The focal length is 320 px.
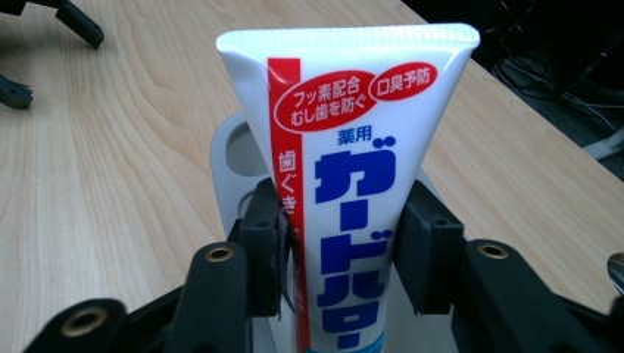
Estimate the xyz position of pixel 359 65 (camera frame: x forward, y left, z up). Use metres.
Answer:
(0.062, -0.010, 0.022)

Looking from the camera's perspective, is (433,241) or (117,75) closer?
(433,241)

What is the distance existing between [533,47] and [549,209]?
1938 millimetres

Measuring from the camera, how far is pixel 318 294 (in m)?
0.087

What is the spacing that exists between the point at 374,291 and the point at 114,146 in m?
0.246

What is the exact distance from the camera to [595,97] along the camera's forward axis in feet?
5.179

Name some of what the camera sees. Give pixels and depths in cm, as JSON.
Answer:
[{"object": "toothpaste tube", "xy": [346, 169], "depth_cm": 7.2}]

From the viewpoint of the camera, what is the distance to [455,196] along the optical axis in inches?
10.49

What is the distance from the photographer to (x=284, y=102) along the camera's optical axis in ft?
0.208

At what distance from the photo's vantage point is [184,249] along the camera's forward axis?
0.211m

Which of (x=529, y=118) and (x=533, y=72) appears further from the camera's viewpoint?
(x=533, y=72)

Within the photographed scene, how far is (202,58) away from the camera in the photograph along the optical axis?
0.331 meters

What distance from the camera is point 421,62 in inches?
2.50

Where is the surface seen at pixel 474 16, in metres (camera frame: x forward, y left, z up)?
(1.431, -0.740, 0.726)

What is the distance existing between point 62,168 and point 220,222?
0.418 feet

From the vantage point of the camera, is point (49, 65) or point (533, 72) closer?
point (49, 65)

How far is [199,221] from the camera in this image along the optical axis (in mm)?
224

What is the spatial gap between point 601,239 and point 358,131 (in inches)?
11.94
